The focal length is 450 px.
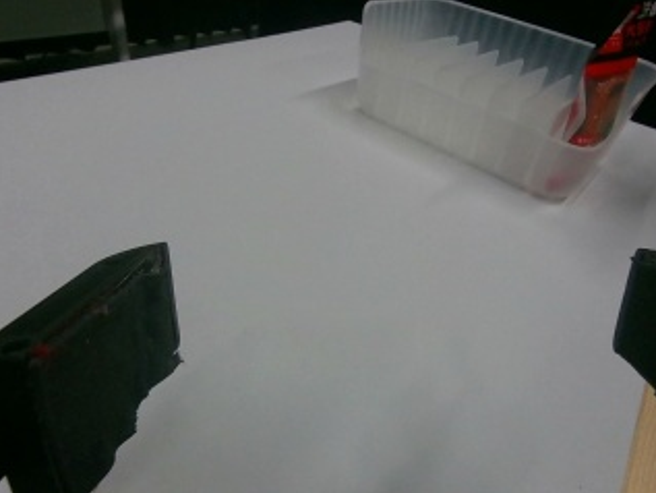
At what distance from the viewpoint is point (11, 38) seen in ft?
4.882

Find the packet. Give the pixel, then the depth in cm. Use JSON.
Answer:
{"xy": [611, 81], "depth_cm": 31.1}

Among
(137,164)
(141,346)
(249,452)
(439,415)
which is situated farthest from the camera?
(137,164)

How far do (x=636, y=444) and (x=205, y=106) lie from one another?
1.267 ft

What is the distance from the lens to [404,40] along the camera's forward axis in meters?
0.439

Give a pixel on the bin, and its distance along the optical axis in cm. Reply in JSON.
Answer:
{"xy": [474, 92], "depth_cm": 34.7}

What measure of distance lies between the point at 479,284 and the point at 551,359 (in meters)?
0.057

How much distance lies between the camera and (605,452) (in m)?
0.187

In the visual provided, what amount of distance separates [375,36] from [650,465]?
1.237 ft

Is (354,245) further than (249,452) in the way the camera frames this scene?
Yes

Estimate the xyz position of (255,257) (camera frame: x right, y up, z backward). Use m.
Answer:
(-0.041, -0.006, -0.258)

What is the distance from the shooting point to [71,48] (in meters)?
1.991

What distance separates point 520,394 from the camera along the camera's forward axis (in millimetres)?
205

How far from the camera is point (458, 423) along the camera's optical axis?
0.191m

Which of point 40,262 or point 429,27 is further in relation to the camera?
point 429,27

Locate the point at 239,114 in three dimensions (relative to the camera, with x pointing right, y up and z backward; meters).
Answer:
(-0.077, 0.114, -0.395)

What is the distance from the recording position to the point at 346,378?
20.3 centimetres

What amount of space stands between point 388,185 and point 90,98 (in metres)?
0.261

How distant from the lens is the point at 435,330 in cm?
23.1
